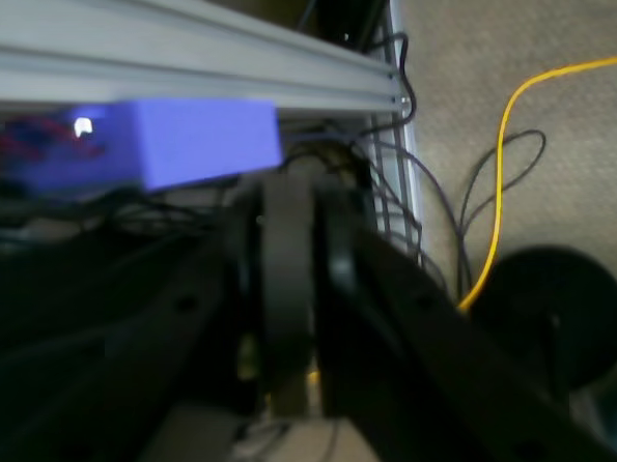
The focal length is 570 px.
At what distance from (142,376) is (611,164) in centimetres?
74.7

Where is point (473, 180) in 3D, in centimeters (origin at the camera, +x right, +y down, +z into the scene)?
(21.6, -6.5, 74.9)

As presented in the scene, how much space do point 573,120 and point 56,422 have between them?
2.451 ft

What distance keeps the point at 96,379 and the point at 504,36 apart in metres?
0.736

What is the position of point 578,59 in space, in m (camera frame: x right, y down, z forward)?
(0.321, -0.204, 0.684)

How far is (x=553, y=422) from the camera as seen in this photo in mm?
60

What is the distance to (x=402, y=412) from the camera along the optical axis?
3.11 inches

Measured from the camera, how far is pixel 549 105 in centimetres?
70.6

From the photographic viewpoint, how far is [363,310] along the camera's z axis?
0.088 metres

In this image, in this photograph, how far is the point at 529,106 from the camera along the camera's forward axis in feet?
2.339

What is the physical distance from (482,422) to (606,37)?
0.735m

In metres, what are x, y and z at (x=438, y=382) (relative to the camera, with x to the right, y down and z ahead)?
(0.015, 0.018, 0.066)

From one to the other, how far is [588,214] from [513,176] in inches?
4.04

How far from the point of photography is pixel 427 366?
0.069 meters

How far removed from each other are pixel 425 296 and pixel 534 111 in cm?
69.9

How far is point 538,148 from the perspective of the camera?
720 mm

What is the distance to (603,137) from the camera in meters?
0.695

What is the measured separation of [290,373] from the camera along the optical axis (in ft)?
0.310
